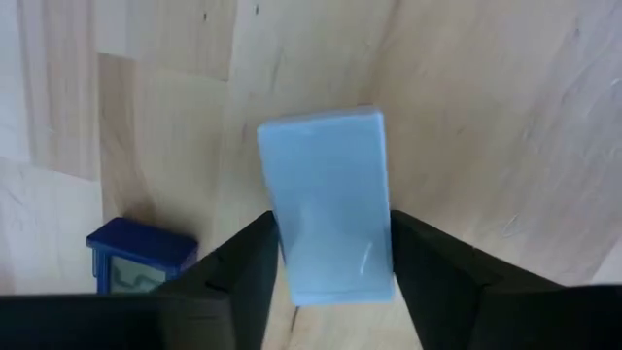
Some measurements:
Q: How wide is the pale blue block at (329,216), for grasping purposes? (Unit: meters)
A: approx. 0.034 m
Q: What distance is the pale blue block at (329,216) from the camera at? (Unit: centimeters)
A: approx. 9.4 cm
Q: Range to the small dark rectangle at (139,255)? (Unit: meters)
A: approx. 0.110 m
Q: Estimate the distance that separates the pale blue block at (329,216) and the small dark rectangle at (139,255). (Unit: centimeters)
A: approx. 7.0 cm
